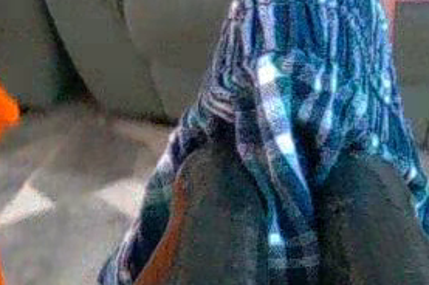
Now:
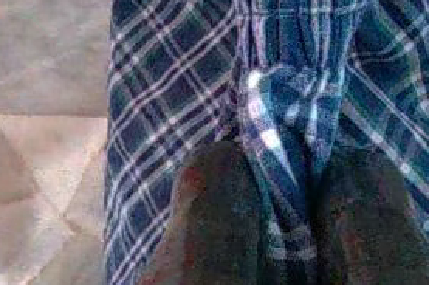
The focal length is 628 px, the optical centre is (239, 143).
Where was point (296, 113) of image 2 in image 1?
moved
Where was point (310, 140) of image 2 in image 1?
moved
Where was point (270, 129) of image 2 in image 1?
moved
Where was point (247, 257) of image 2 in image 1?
on the gripper
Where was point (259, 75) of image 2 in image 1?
moved
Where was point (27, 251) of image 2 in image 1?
out of view
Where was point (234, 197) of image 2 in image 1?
on the gripper
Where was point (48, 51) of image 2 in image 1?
out of view
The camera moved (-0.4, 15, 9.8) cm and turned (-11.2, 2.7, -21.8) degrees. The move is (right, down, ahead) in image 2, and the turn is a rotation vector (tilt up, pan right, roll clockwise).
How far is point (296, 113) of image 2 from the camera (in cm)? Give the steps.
Same point in image 1: it moved, so can't triangulate
Estimated depth ≈ 8.6 cm
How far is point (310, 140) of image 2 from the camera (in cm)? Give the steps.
Same point in image 1: it moved, so can't triangulate
Estimated depth ≈ 8.7 cm
